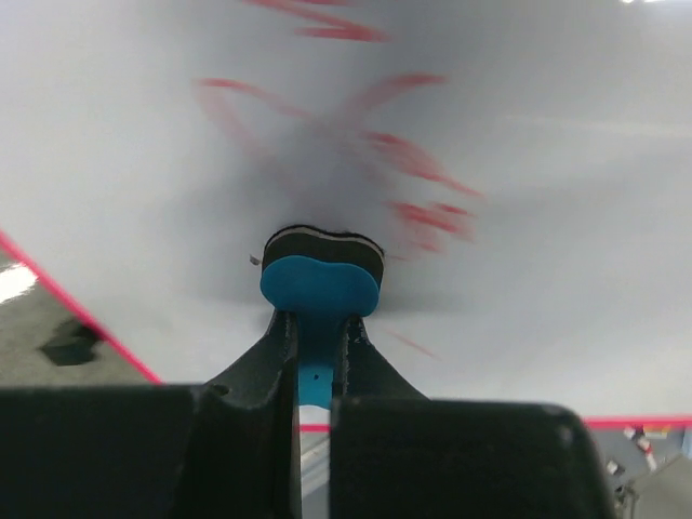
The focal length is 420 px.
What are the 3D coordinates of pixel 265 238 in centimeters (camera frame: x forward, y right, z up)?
(14.3, -2.7, 0.8)

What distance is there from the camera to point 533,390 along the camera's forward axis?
171mm

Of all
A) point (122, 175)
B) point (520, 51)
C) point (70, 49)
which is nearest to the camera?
point (520, 51)

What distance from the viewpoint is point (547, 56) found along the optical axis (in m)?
0.092

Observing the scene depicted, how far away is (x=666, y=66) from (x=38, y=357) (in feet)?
0.918

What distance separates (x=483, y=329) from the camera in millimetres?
157

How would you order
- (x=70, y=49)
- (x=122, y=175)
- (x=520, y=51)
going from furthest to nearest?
(x=122, y=175)
(x=70, y=49)
(x=520, y=51)

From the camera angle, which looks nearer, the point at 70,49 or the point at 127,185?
the point at 70,49

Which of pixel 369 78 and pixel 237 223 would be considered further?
pixel 237 223

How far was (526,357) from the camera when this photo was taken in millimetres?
163

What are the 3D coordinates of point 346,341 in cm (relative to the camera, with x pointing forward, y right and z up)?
(11.1, 0.1, -2.1)

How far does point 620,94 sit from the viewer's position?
0.095 meters

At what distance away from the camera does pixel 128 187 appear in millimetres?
140

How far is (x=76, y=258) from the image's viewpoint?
168 millimetres

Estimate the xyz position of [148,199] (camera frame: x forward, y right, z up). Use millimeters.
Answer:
(141, -66, 21)

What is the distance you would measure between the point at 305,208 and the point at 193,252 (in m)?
0.049

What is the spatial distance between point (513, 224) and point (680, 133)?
44 millimetres

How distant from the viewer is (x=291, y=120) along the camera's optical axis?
0.115m

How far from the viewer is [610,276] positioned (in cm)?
13.3

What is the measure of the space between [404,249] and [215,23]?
8.2 centimetres

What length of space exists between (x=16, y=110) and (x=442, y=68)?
12.7 centimetres

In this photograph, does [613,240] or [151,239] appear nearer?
[613,240]

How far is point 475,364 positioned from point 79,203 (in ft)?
0.526
